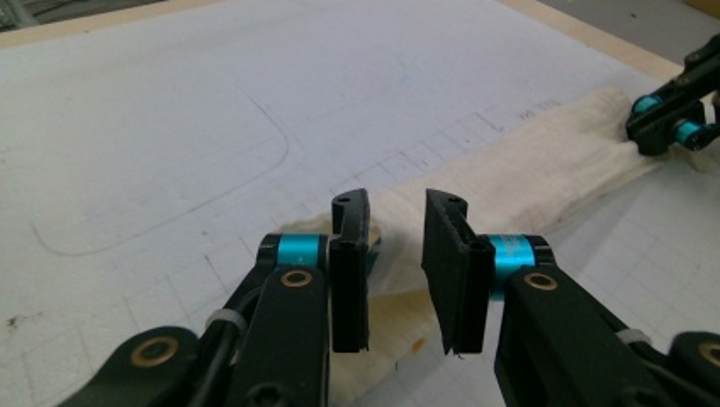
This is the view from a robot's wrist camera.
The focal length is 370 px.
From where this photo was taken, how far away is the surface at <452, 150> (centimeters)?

25.8 cm

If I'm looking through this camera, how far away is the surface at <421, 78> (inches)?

12.4 in

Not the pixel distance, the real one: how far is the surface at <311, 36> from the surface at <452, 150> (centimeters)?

18.2 cm

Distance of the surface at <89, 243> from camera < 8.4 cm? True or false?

false

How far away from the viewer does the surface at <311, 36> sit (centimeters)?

34.2 cm

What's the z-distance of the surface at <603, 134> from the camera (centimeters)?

27.4 cm

